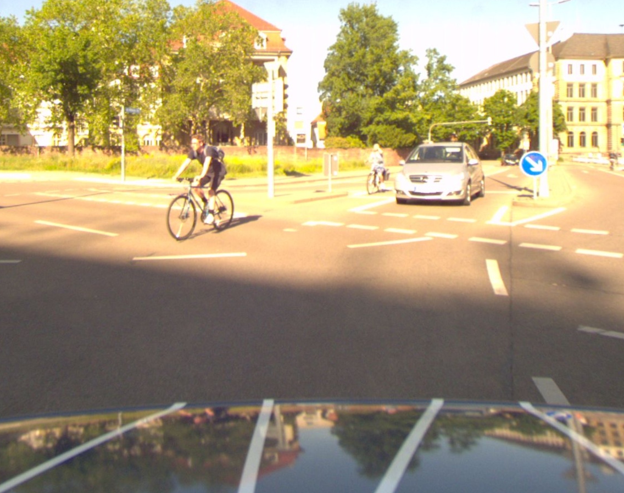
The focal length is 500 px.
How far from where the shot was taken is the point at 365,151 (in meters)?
58.7

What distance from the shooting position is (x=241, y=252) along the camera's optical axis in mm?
7656

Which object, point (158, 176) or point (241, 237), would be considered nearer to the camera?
point (241, 237)

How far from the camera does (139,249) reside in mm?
7814

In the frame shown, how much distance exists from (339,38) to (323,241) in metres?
61.7

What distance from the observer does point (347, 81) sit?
223 ft

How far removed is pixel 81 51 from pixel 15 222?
86.0ft

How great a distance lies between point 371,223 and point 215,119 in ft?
192

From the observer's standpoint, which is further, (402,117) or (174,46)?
(402,117)

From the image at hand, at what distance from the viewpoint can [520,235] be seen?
9050 millimetres

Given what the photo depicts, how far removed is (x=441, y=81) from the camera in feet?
212

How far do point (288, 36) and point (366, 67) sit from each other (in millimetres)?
11471

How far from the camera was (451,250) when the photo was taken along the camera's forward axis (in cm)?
779

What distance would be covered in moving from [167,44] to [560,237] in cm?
4538

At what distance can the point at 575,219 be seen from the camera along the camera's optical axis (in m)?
11.8

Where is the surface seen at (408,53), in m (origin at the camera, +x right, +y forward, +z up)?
(12.79, 65.09, 25.85)

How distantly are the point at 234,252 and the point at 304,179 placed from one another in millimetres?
20763

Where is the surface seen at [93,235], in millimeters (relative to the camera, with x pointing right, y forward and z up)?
(-4082, 9037, 202)

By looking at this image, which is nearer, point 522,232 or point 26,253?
point 26,253

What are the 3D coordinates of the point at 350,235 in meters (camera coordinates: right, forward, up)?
(0.62, 8.95, 0.23)

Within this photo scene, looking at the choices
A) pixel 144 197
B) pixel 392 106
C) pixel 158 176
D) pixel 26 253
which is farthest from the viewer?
pixel 392 106

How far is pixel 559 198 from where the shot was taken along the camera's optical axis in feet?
45.2

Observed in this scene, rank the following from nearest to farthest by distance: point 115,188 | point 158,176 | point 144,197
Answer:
point 144,197 → point 115,188 → point 158,176
